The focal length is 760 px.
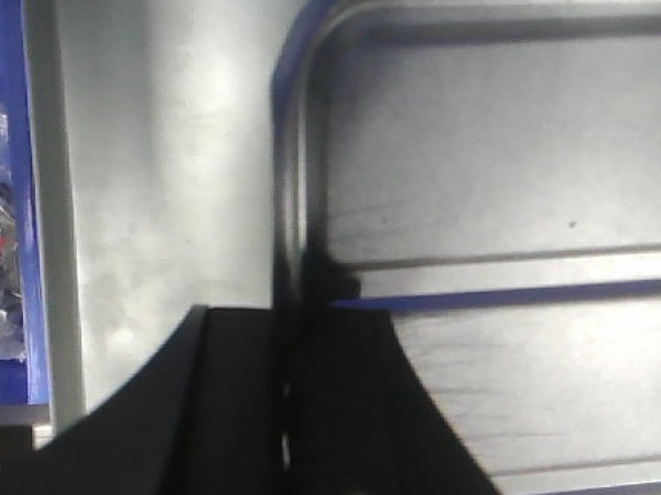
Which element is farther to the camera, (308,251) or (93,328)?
(93,328)

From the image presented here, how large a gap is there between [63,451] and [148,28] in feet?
0.747

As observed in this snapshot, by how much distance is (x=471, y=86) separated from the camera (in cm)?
13.5

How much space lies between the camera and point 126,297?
0.282m

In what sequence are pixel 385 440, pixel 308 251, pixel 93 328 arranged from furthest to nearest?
pixel 93 328, pixel 308 251, pixel 385 440

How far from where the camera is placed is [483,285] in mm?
149

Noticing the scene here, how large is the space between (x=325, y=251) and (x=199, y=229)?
0.157 metres

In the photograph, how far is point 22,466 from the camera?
69 millimetres

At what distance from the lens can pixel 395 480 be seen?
0.255ft

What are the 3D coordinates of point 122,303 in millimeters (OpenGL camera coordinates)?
(-78, -21, -282)

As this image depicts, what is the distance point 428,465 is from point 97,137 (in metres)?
0.226

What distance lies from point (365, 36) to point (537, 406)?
0.085 meters

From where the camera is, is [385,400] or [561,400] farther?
[561,400]

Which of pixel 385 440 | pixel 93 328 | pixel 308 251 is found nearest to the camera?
pixel 385 440

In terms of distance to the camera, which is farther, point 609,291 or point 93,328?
point 93,328

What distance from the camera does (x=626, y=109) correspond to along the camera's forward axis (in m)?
0.145

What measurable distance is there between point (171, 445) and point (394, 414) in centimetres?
2.8

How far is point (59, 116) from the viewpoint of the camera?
27.1cm

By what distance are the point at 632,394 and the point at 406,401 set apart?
0.090 meters

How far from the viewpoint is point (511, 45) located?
13.5 cm

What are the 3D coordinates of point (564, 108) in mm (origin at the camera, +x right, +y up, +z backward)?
(43, 26, -142)

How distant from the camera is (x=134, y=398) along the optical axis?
0.087m

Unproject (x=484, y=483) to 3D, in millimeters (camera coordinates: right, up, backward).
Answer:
(15, -23, -79)
